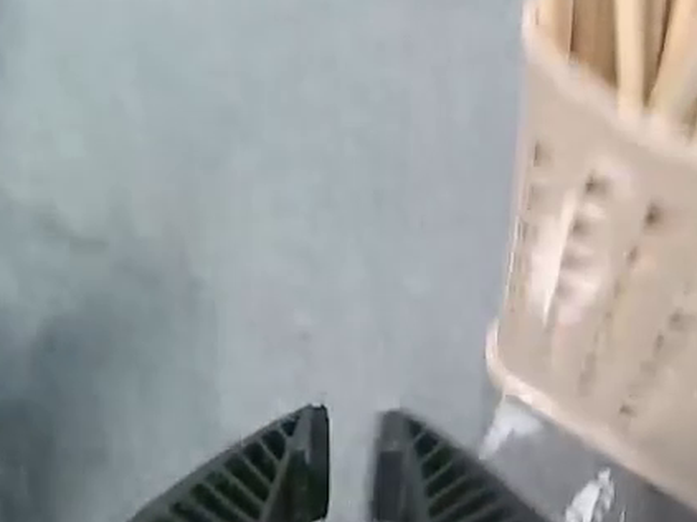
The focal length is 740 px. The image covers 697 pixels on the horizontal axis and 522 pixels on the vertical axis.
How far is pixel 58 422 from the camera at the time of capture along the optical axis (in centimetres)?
29.7

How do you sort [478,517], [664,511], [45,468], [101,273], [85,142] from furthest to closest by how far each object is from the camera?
[85,142] → [101,273] → [45,468] → [664,511] → [478,517]

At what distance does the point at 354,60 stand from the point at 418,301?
0.14m

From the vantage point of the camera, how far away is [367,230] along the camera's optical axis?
1.083 feet

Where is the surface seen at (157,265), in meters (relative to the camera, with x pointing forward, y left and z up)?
(0.331, 0.083, -0.002)

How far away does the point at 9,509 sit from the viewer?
0.28 meters

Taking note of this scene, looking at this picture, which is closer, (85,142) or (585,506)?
(585,506)

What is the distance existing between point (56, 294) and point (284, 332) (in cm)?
10.2

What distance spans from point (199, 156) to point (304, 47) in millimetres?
84

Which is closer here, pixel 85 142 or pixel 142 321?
pixel 142 321

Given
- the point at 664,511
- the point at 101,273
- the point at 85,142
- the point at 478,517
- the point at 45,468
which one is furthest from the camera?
the point at 85,142

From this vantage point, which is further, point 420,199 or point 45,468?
point 420,199

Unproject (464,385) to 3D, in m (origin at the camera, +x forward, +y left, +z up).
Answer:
(0.288, -0.046, -0.049)

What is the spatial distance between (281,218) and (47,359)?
113 millimetres

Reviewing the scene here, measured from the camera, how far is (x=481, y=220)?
1.072 ft

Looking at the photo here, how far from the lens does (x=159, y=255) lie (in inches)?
13.14

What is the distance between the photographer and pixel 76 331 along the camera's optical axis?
0.32 m

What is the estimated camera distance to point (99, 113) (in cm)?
38.2

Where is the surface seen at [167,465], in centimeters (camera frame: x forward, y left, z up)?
(28.4, 6.8, -7.7)

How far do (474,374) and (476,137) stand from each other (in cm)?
12.0

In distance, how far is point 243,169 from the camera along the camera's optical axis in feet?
1.16

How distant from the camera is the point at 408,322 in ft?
1.00

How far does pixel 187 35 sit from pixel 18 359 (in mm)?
191
